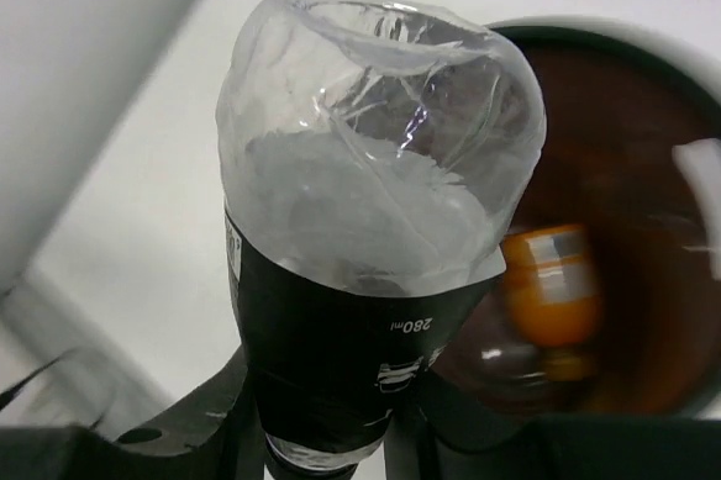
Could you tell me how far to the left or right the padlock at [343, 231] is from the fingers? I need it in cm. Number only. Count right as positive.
no padlock visible
Estimate the distance from the camera to the dark label at [345, 343]. I need it in cm. Number only.
8.7
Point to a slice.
can't see any slice
